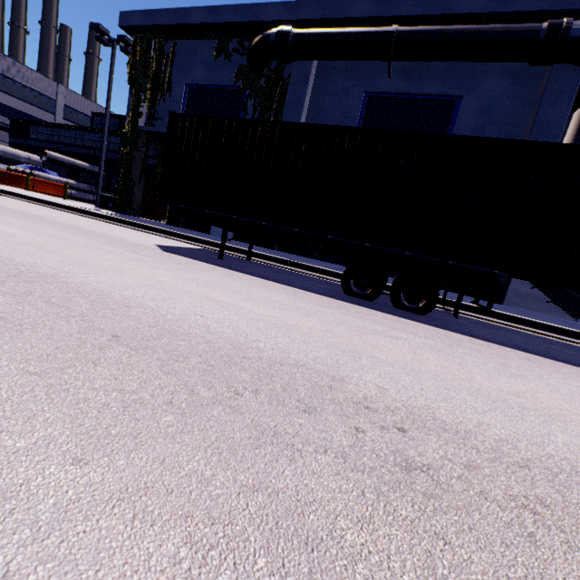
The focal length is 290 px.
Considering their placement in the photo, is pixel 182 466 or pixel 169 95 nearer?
pixel 182 466

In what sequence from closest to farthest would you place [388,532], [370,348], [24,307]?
[388,532] < [24,307] < [370,348]

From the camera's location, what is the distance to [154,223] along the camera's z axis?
48.5ft

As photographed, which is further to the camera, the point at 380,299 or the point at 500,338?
the point at 380,299

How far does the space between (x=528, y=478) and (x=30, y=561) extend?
6.68 ft

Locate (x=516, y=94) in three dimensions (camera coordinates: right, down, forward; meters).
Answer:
(8.64, -7.46, 11.08)

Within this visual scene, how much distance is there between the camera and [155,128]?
53.7 ft

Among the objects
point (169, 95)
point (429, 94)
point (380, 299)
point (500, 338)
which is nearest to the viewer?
point (500, 338)

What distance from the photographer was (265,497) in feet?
3.42

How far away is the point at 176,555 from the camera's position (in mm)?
805

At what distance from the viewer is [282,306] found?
4.04m

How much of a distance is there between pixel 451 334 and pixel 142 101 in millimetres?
19825

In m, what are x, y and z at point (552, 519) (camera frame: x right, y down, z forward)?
(1.13, 0.99, 1.24)

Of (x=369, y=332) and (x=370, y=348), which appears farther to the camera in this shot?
(x=369, y=332)

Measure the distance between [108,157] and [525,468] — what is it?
38234 millimetres

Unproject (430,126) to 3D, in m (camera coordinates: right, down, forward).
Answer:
(5.95, -6.91, 12.25)

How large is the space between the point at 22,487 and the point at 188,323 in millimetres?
1744

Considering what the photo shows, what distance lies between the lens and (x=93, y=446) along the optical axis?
1.10 meters

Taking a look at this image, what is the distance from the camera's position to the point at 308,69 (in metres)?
13.2

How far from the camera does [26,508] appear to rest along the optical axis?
33.0 inches

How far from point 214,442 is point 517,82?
1579cm

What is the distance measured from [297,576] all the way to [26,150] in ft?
162

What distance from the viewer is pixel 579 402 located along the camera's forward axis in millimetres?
2811
